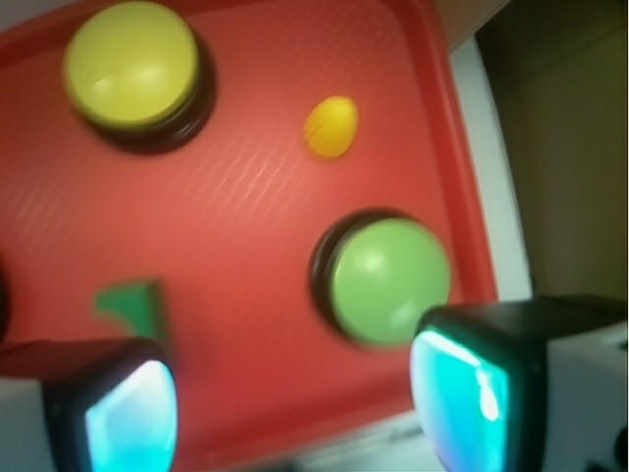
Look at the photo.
Looking through the camera, the spot at pixel (40,273) is about 194 mm away.
The spot at pixel (349,361) is at a depth of 217 mm.
Weighing the spot at pixel (494,228) against the spot at pixel (370,272) for camera distance, the nearer is the spot at pixel (370,272).
The depth at the spot at pixel (290,146) is 214 mm.
The spot at pixel (257,315) is at a depth of 210 mm.
Taking depth into account, the spot at pixel (257,315) and the spot at pixel (290,146) are 113 mm apart.
The Euclidean distance from the spot at pixel (349,361) to the spot at pixel (220,219) measures 127 mm.
Looking through the camera, the spot at pixel (220,219) is about 209 mm away.
